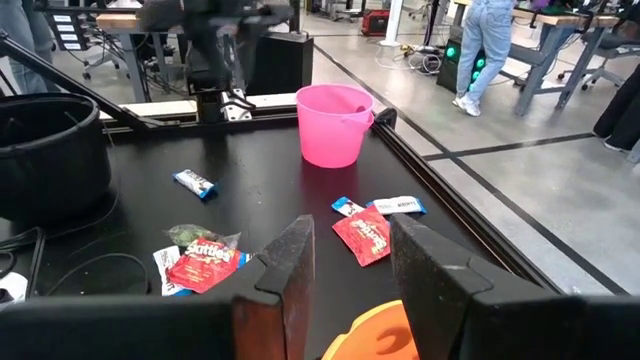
How far off is the spot at <535, 101> from whoever took this picture, in cm? Number only.
342
Which object lies further away from the lens, the spot at <60, 62> or the spot at <30, 169>?
spot at <60, 62>
Quick one: depth of the spot at <599, 67>, in cm? Number only.
367
Check if the spot at <160, 185> is closer to camera than the spot at <578, 31>.
yes
What is the depth value of the spot at <381, 280>, in cm? Number only.
41
How far would I have to move to get from the spot at <60, 62> to the spot at <599, 67> in a straight line, in cm? Number only.
575
How far is the spot at <30, 169> located from the spot at <535, 101>, in cm? Number only.
410
